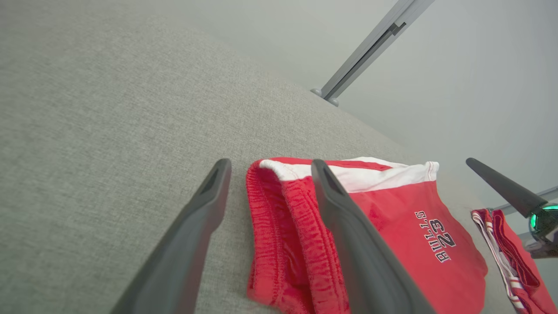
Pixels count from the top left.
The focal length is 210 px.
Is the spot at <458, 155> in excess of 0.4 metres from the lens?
Yes
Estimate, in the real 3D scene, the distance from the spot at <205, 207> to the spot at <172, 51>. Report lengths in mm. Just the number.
239
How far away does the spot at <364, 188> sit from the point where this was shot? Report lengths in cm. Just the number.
22.4
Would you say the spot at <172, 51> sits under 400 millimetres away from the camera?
Yes
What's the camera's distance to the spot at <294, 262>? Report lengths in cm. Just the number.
13.7
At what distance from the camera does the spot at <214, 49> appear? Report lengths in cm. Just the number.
29.9
